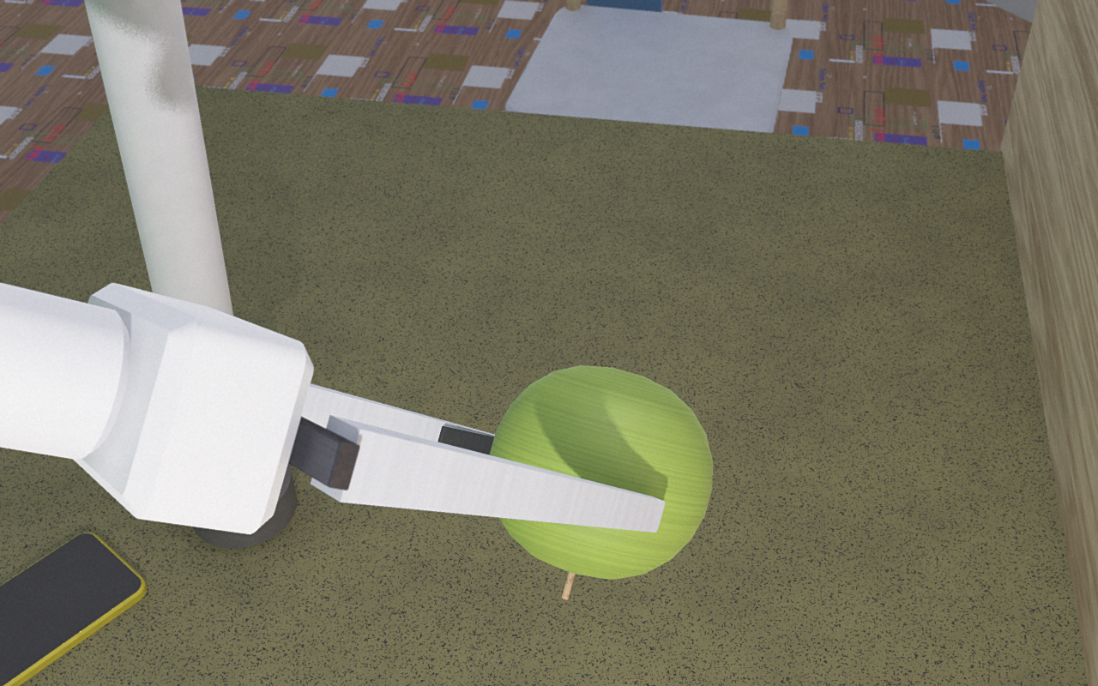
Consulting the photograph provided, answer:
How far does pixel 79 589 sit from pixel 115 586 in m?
0.023

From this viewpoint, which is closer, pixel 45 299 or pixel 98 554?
pixel 45 299

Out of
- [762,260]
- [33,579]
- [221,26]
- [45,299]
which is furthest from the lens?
[221,26]

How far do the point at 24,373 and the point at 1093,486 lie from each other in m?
0.674

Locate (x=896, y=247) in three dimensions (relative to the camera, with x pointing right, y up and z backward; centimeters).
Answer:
(30.7, 8.4, -107.2)

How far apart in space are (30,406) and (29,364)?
0.010 metres

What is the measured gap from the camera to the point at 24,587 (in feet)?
2.607

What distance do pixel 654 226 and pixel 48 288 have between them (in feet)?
1.757

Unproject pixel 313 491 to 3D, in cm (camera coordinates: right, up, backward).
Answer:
(-16.8, -10.6, -86.5)

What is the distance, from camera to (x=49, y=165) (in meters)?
2.752

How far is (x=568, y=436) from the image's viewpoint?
0.387m

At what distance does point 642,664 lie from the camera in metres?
0.750

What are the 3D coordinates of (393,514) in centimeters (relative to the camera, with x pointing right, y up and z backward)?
(-10.9, -12.0, -84.7)

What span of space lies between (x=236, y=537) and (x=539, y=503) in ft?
1.713

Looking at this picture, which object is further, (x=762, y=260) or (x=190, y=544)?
(x=762, y=260)

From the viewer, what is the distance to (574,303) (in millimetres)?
1021

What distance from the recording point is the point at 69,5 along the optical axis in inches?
133.43

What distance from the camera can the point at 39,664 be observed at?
75.1 centimetres

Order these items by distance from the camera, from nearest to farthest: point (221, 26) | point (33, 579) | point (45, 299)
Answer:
1. point (45, 299)
2. point (33, 579)
3. point (221, 26)

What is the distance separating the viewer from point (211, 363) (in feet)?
0.960

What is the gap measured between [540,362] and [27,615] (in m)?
0.410

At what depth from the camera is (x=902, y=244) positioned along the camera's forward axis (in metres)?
1.075

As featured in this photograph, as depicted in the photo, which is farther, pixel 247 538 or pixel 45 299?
pixel 247 538
